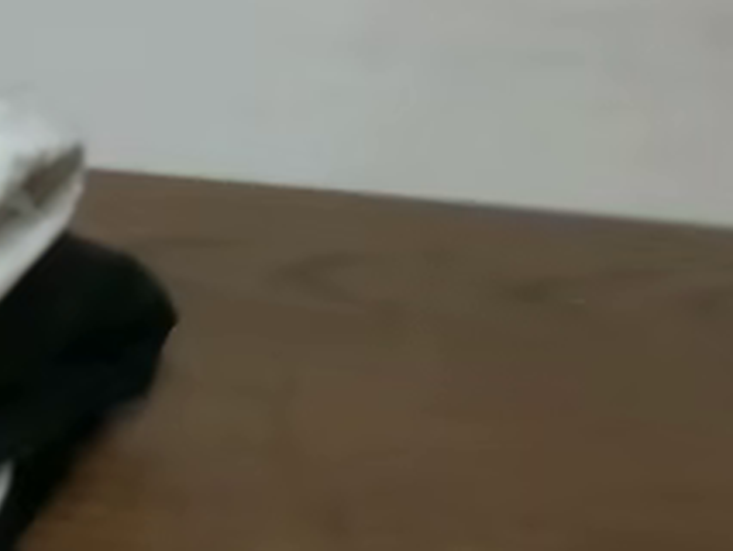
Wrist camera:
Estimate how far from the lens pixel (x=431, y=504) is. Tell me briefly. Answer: It's about 0.397 meters away.
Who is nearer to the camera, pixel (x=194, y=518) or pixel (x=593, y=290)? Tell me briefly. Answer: Closer: pixel (x=194, y=518)
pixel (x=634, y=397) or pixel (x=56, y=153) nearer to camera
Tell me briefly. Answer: Looks like pixel (x=56, y=153).
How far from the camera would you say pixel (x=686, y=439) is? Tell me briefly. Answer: Somewhere near 0.459 meters.
